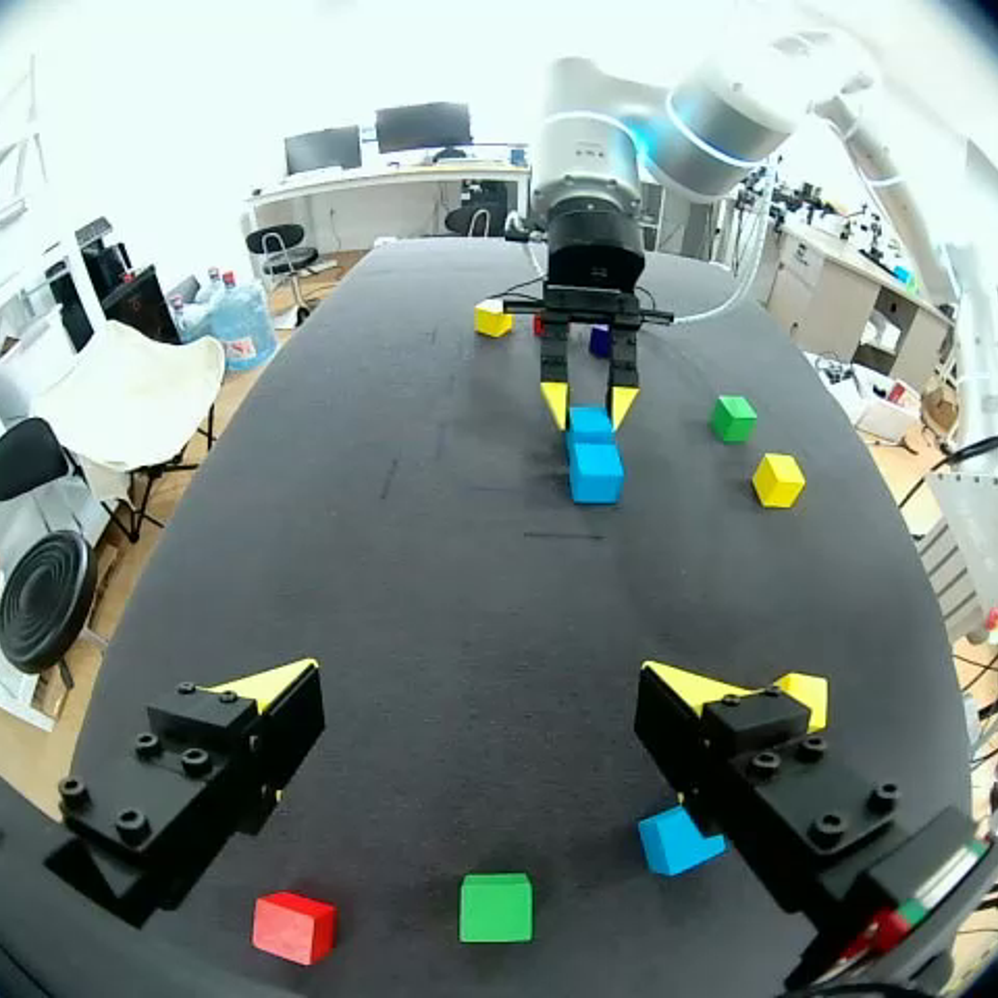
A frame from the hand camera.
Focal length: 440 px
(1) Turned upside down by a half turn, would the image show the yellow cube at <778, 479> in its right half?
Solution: no
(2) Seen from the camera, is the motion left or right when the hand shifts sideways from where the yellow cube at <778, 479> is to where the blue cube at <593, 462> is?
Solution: left
